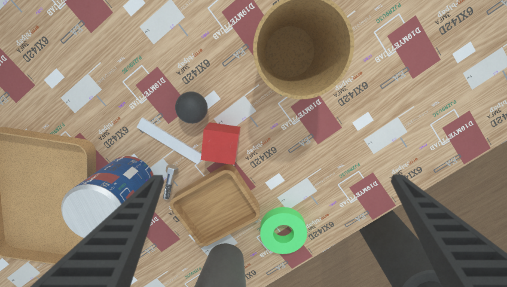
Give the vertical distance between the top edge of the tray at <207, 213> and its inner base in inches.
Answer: 0.7
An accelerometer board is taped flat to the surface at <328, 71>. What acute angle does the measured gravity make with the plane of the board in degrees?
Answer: 4
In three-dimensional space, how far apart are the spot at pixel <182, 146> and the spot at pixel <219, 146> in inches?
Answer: 2.9
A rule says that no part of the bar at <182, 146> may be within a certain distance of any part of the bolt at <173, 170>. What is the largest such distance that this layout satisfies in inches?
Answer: 0.8
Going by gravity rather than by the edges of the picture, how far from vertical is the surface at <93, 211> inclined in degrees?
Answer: 90
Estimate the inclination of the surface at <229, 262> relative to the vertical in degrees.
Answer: 6
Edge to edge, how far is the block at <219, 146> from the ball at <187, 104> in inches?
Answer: 0.4
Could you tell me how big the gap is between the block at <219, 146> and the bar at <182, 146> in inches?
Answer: 0.3
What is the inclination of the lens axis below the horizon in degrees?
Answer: 74
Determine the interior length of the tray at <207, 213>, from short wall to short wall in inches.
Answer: 3.9
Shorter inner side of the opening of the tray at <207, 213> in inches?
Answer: 3.2
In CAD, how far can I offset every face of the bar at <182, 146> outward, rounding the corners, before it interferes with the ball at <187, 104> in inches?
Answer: 1.5
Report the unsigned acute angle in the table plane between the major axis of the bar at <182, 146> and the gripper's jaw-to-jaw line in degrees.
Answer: 34
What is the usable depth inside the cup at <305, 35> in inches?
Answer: 4.9
